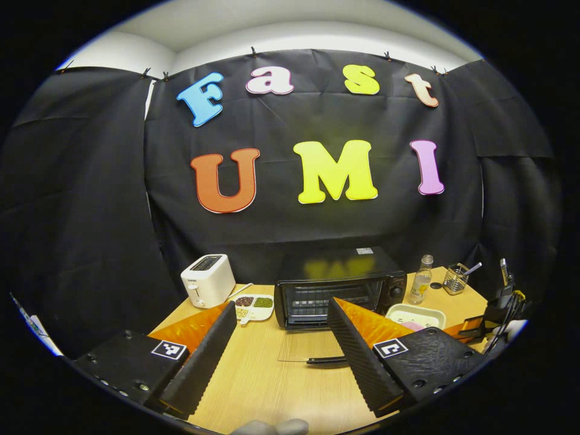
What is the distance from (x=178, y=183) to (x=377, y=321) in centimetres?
83.9

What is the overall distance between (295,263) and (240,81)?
96.1cm

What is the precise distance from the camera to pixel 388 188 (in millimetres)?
732

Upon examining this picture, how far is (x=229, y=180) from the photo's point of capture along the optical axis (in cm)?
74.6

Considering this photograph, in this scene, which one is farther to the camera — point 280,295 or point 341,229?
point 341,229

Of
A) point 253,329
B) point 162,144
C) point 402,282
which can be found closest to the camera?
point 402,282

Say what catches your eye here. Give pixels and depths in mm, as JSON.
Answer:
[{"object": "open oven", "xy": [339, 290], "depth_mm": 548}]

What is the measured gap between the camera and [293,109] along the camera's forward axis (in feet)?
2.403

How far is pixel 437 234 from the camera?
71.2 centimetres

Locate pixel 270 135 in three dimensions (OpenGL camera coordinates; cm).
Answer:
(-7.9, 39.7, -75.4)

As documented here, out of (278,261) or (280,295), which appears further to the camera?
(278,261)

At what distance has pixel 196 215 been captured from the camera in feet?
2.403

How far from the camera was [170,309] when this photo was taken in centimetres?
67.6

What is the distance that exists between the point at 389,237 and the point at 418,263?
24.4 centimetres

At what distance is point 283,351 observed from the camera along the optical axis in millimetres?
359

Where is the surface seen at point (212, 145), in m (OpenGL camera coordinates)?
(-0.330, 0.354, -0.736)

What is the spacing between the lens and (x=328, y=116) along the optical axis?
0.736m

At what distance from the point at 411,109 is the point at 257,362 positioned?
1255mm
